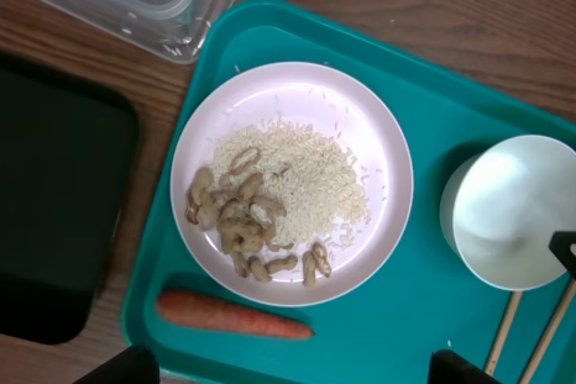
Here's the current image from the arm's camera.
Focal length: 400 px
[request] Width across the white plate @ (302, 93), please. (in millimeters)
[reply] 186mm
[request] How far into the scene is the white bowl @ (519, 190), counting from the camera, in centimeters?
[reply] 34.5cm
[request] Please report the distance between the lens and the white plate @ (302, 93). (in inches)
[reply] 12.1in
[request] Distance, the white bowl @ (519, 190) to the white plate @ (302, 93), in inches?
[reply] 8.1in
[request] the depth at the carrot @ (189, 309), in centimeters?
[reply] 30.6cm
